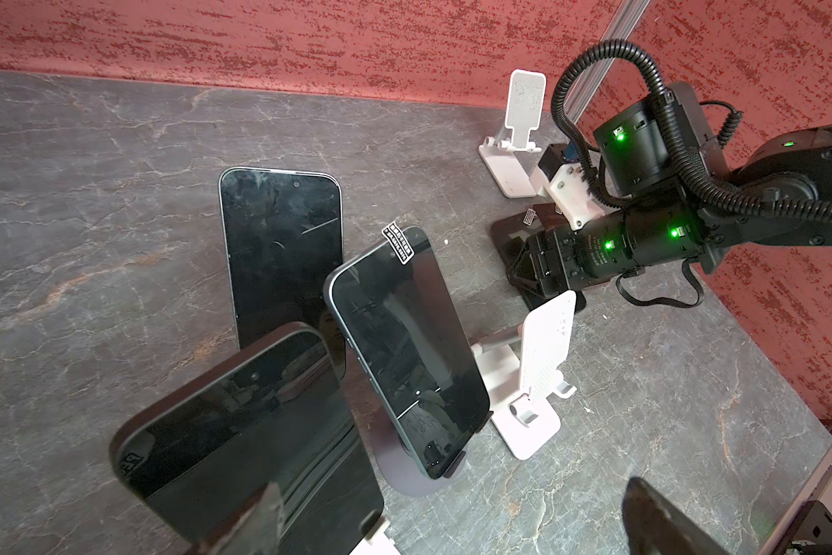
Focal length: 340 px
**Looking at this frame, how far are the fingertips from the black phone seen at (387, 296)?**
11.7 centimetres.

